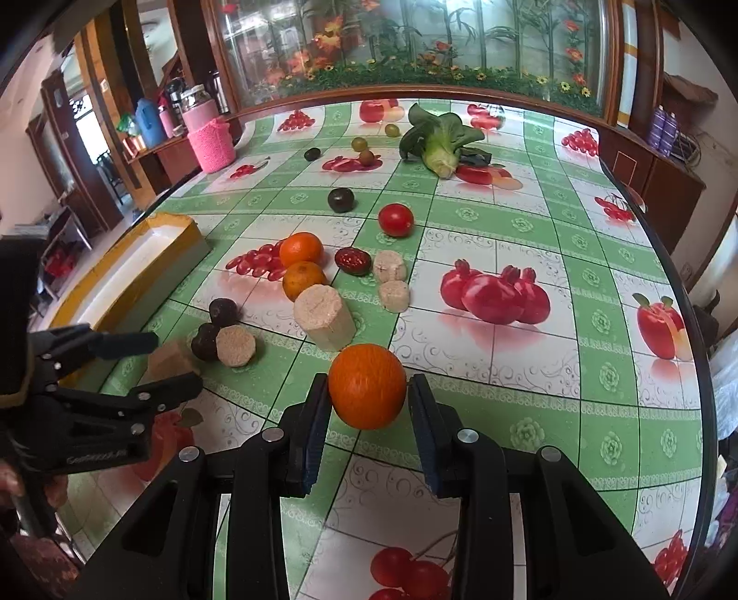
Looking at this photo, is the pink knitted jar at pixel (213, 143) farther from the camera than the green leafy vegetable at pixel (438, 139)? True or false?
True

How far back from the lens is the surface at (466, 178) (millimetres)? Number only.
307

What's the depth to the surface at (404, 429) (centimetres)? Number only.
14.8

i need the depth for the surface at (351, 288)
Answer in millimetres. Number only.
217

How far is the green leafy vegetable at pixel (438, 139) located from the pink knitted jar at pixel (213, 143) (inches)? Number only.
16.0

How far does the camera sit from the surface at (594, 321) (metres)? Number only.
0.169

